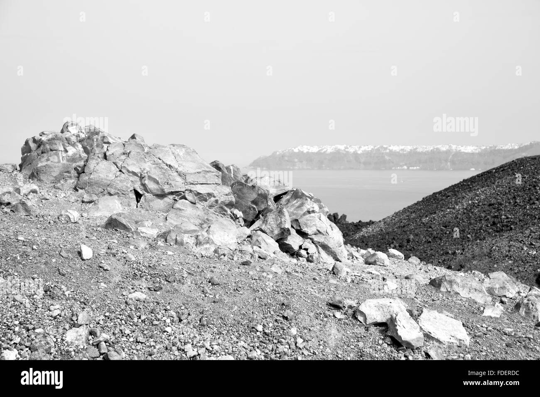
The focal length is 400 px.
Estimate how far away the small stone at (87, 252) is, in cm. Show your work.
Edges: (84, 244), (84, 260)
Actual span ≈ 28.4 cm
Span in the image = 260 - 244 = 16 px
Depth = focal length · actual span / span in the image = 400 · 28.4 / 16 = 710.0 cm
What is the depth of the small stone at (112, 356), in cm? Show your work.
Edges: (103, 356), (122, 356)
Actual span ≈ 24.7 cm
Span in the image = 122 - 103 = 19 px
Depth = focal length · actual span / span in the image = 400 · 24.7 / 19 = 520.0 cm
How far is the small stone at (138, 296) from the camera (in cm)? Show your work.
Edges: (128, 295), (145, 300)
Actual span ≈ 29.4 cm
Span in the image = √((145 - 128)² + (300 - 295)²) = 18 px
Depth = focal length · actual span / span in the image = 400 · 29.4 / 18 = 653.3 cm
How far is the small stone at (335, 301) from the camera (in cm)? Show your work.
Edges: (328, 299), (344, 307)
Actual span ≈ 30.9 cm
Span in the image = √((344 - 328)² + (307 - 299)²) = 18 px
Depth = focal length · actual span / span in the image = 400 · 30.9 / 18 = 686.7 cm
